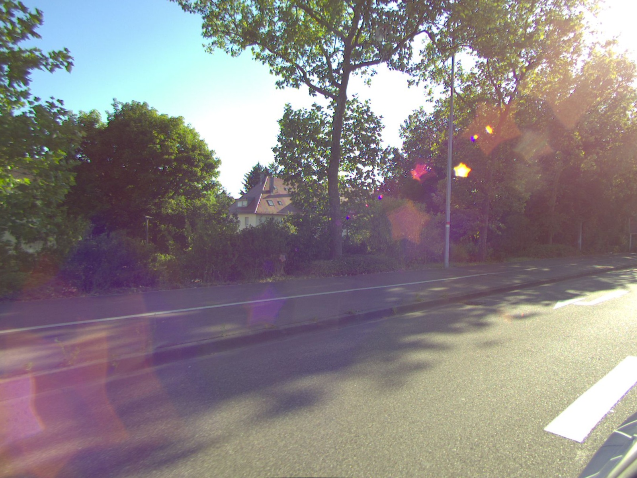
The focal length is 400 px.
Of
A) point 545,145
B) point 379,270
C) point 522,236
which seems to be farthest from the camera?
point 545,145

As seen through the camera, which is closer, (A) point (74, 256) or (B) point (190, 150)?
(A) point (74, 256)

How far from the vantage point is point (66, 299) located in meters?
6.82

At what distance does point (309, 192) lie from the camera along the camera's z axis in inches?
489

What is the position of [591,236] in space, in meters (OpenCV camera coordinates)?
(20.23, -0.22, 29.86)

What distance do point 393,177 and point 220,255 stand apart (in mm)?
37425

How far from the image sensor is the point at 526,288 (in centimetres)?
1101

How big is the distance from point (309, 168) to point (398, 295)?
5651 millimetres

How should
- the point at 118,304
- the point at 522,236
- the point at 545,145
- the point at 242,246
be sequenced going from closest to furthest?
the point at 118,304
the point at 242,246
the point at 522,236
the point at 545,145

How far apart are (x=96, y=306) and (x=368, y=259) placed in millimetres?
8236

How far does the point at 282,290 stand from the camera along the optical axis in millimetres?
8524

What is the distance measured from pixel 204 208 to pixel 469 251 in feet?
57.6

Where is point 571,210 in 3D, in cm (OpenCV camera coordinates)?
(1711, -186, 2708)

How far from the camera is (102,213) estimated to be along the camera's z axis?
27.4 m

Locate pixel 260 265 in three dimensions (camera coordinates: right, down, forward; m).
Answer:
(-1.61, 0.71, 10.84)

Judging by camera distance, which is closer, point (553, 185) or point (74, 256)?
point (74, 256)

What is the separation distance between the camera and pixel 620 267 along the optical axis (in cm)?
1877

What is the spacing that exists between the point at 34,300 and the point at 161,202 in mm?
22913

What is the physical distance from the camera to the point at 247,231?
1177cm

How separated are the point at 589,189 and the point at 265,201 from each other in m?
45.8

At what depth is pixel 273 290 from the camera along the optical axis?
8.48 meters

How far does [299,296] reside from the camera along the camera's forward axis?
8018 millimetres

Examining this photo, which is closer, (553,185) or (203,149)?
(553,185)
